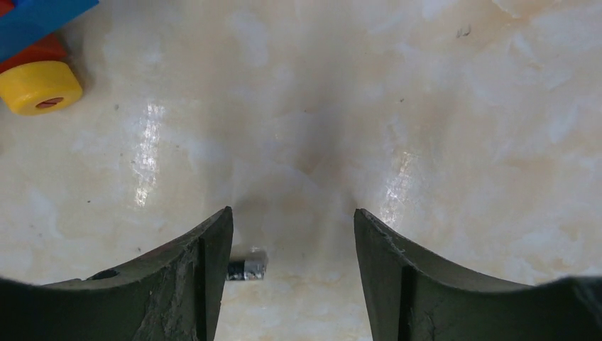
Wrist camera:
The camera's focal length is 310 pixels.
Input: Is the colourful toy-brick train near (40, 88) to your left, gripper-wise? Write 1 for yes and 0 for no.
Output: 1
Input: Distance from the jaw tips to the colourful toy-brick train near (40, 88) along the approach axis? Use a full sentence.
Output: Looking down the gripper's axis, the fingertips are behind the colourful toy-brick train near (40, 88) by 24 millimeters.
